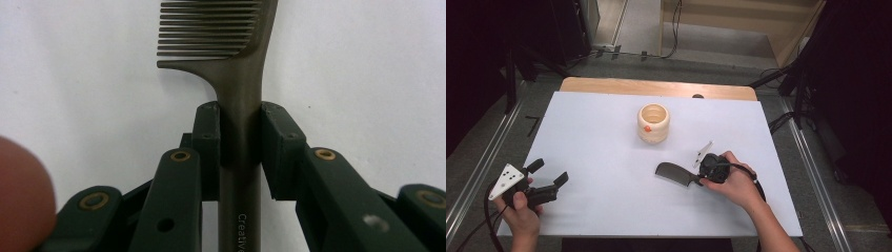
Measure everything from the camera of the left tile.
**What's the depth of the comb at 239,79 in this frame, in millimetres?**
93 millimetres.

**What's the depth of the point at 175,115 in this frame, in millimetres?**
113 millimetres.

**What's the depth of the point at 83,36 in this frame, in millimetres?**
111 millimetres.

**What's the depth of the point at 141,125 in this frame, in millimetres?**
113 millimetres.

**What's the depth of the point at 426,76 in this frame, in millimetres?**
115 millimetres.

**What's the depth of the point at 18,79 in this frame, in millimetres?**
111 millimetres.

